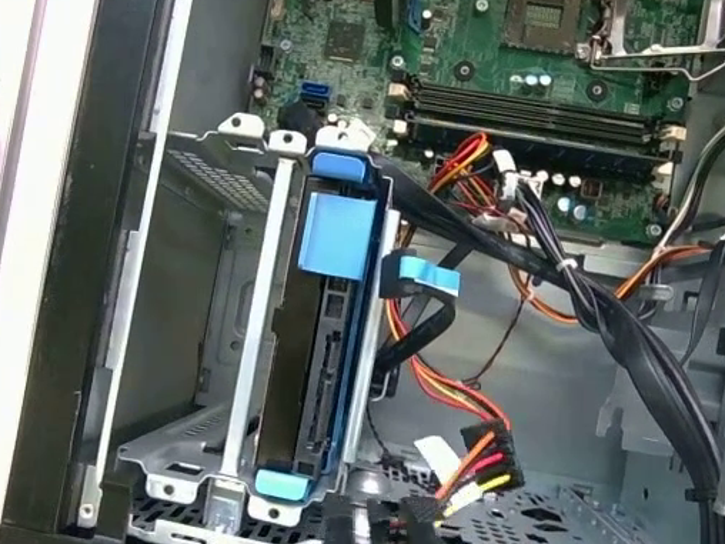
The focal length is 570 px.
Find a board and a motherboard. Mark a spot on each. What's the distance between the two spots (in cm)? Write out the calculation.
Board: at (323, 37), depth ≈ 33.0 cm
Motherboard: at (431, 49), depth ≈ 32.5 cm
Gap in the image plane ≈ 6.3 cm
Depth gap = 33.0 − 32.5 = 0.5 cm
Straight-line distance = √(gap in the image plane² + depth gap²) = √(6.3² + 0.5²) = 6.3 cm
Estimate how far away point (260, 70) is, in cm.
32.0
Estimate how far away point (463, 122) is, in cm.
32.1
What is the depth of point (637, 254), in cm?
32.1
